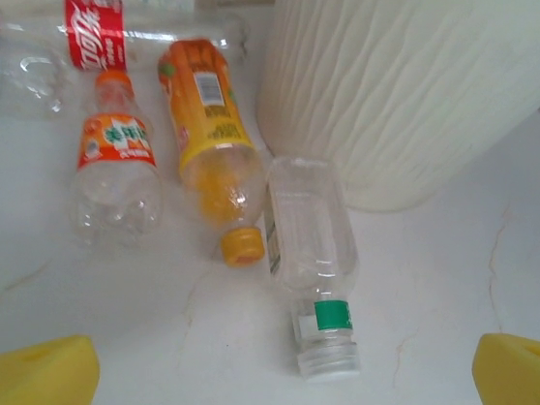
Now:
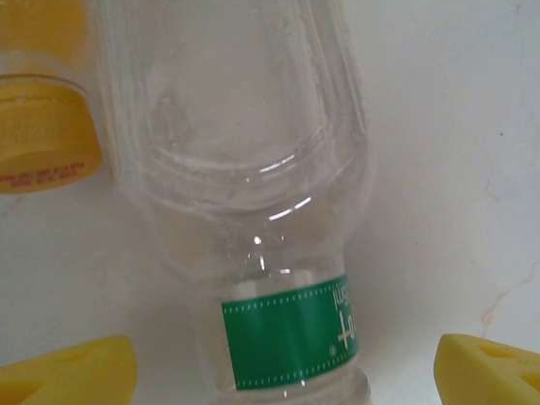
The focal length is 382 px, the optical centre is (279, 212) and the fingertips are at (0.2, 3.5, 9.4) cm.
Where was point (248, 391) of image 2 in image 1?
[322, 330]
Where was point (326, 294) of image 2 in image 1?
[344, 305]
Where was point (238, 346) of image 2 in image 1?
[320, 315]
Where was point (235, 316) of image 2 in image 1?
[319, 306]
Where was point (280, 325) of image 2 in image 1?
[332, 309]
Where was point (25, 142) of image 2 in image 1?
[252, 247]
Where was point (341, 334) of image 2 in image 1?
[348, 319]
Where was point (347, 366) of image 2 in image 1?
[351, 330]
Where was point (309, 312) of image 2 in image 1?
[339, 308]
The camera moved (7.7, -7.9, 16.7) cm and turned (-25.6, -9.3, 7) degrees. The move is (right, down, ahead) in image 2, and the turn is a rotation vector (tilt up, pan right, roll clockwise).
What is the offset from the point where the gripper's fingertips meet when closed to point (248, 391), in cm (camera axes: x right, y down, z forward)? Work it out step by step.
Same point in image 1: (322, 330)
Lens distortion: small
Without the rotation = (322, 330) rotated by (25.6, 9.3, -7) degrees = (389, 146)
Shift in y = 146 - 391 = -245 px
Pixels from centre = 146 - 212 = -66 px
Depth = (focal length · move down - pixels from centre · move ahead) / shift = (382 · (-7.9) - (-66) · 16.7) / (-245) = (-3017.8 - (-1102.2)) / (-245) = -1915.6 / (-245) = 7.8 cm
Right of the camera = (x - centre x) · depth / focal length = (248 - 279) · 7.8 / 382 = -0.6 cm
Down from the camera = (y - centre y) · depth / focal length = (391 - 212) · 7.8 / 382 = 3.7 cm
From the fingertips = (right, down, depth) - fingertips = (-0.6, 3.7, 7.8) - (0.2, 3.5, 9.4) = (-0.8, 0.2, -1.6) cm
Is that point where the fingertips would close? yes
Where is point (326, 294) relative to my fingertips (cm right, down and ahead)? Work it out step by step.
Same point in image 1: (344, 305)
Lens distortion: small
Without the rotation = (344, 305) rotated by (25.6, 9.3, -7) degrees = (411, 119)
Shift in y = 119 - 294 = -175 px
Pixels from centre = 119 - 212 = -93 px
Depth = (focal length · move down - pixels from centre · move ahead) / shift = (382 · (-7.9) - (-93) · 16.7) / (-175) = (-3017.8 - (-1553.1)) / (-175) = -1464.7 / (-175) = 8.4 cm
Right of the camera = (x - centre x) · depth / focal length = (326 - 279) · 8.4 / 382 = 1.0 cm
Down from the camera = (y - centre y) · depth / focal length = (294 - 212) · 8.4 / 382 = 1.8 cm
From the fingertips = (right, down, depth) - fingertips = (1.0, 1.8, 8.4) - (0.2, 3.5, 9.4) = (0.8, -1.7, -1.0) cm
Is that point where the fingertips would close? no
